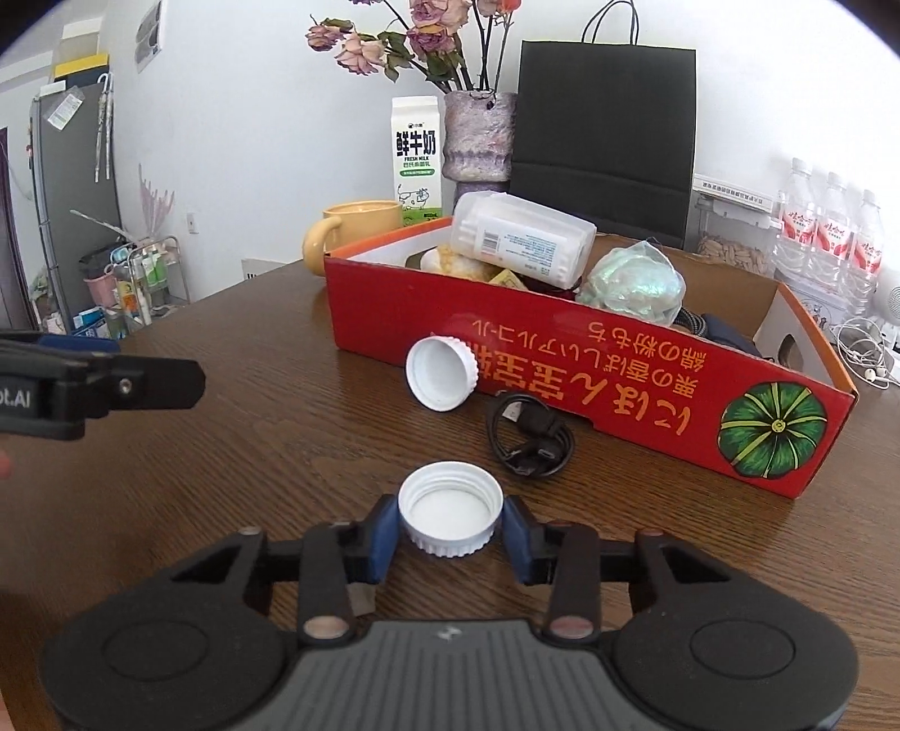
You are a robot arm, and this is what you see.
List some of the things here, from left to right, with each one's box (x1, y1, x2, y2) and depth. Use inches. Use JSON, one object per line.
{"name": "yellow mug", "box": [302, 201, 403, 276], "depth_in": 16.3}
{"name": "red cardboard box", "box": [325, 219, 857, 498], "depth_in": 6.3}
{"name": "milk carton", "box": [392, 96, 443, 225], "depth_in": 20.3}
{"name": "gray flower vase", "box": [443, 91, 518, 206], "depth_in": 19.8}
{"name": "clear plastic container", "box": [450, 191, 597, 290], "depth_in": 9.0}
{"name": "black coiled cable", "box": [487, 392, 575, 479], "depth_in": 7.6}
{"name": "black paper bag", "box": [510, 42, 696, 247], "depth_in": 17.0}
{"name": "clear plastic container", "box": [696, 195, 782, 277], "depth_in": 15.3}

